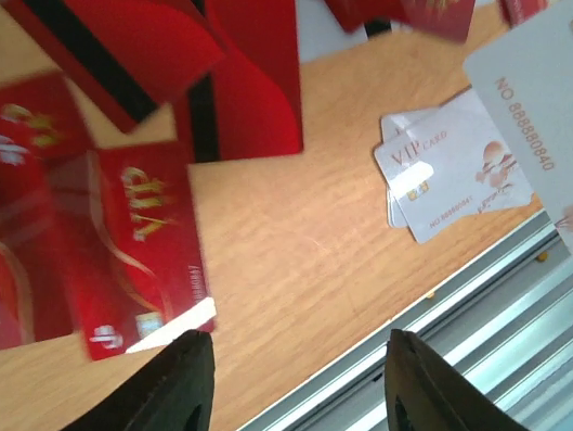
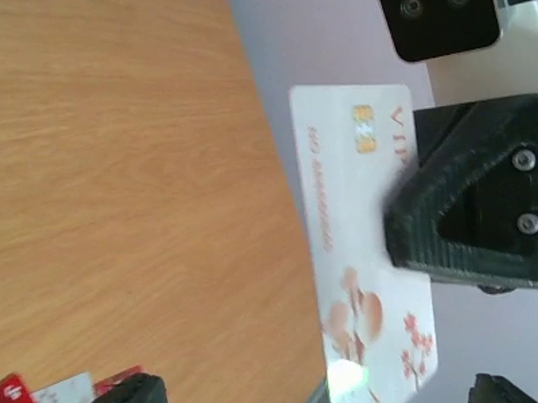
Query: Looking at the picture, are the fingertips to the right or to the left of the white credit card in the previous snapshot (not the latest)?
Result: left
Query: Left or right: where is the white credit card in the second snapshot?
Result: right
